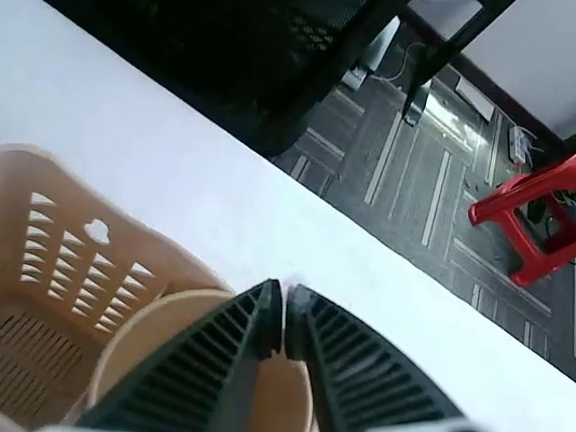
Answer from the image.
[request] Please compare the tan basket at (25,269) and the point at (343,413) and say which is nearer to the camera.
[reply] The point at (343,413) sits closer.
[request] I'd like the distance from the camera to the red stool at (564,214). (in centimetres)
[reply] I'd estimate 170 cm.
[request] Which is closer to where the photo was taken from, the point at (544,37) or the point at (559,144)?
[reply] It looks like the point at (544,37) is nearer.
[request] distance from camera to the point at (533,112)? (in centimetres)
[reply] 226 cm, roughly.
[request] the depth at the point at (23,405)? (in centimetres)
[reply] It's 28 cm away.
[request] Kindly provide the distance between the point at (343,413) and the tan basket at (25,269). (in centimetres)
[reply] Around 26 cm.
[request] From the camera, how far is the point at (175,364)? (in centimetres)
[reply] The depth is 10 cm.
[request] For this image, determine the depth of the point at (501,54). (in centimetres)
[reply] It's roughly 212 cm from the lens.
